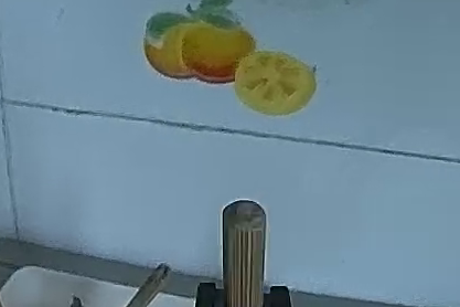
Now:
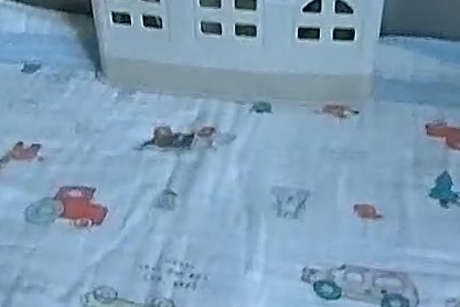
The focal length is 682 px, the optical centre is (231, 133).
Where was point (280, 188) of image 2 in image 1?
out of view
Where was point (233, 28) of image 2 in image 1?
out of view
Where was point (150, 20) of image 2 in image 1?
out of view
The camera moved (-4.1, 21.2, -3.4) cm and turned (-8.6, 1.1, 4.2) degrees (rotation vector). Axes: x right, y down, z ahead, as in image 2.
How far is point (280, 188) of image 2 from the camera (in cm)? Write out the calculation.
Same point in image 1: out of view, so can't triangulate
Estimated depth ≈ 37.7 cm
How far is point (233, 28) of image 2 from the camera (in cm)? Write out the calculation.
Same point in image 1: out of view, so can't triangulate
Estimated depth ≈ 42.6 cm
